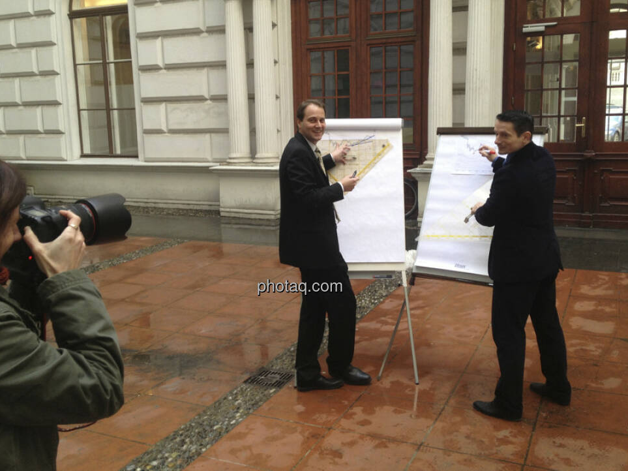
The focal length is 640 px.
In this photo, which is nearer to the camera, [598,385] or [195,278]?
[598,385]

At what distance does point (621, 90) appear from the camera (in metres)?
8.74

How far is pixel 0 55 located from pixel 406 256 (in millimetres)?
11732

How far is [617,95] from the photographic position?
28.8ft

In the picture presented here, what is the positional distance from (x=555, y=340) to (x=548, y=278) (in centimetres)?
40

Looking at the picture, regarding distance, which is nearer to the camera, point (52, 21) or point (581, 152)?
point (581, 152)

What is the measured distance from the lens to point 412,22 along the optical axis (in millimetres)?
10040

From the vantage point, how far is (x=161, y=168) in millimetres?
11721

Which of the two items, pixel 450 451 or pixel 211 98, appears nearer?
pixel 450 451

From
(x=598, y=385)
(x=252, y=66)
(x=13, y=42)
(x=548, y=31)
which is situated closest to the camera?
(x=598, y=385)

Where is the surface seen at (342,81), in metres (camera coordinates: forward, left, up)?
(10.64, -0.47, 2.54)

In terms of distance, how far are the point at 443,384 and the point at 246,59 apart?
7.89 metres

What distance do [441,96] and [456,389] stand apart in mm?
5830

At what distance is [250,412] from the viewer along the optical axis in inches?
153

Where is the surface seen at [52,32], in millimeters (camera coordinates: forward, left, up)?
(12485, 5094, 3956)

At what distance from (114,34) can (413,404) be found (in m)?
10.8

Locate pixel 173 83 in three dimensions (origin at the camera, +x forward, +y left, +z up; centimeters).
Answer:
(1144, 251, 271)

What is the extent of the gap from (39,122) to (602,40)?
34.2 ft

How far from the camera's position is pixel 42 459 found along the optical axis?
57.0 inches

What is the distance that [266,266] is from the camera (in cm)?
752

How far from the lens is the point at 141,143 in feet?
39.4

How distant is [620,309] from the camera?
18.3 feet

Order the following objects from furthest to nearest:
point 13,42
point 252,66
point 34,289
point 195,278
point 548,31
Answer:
point 13,42
point 252,66
point 548,31
point 195,278
point 34,289
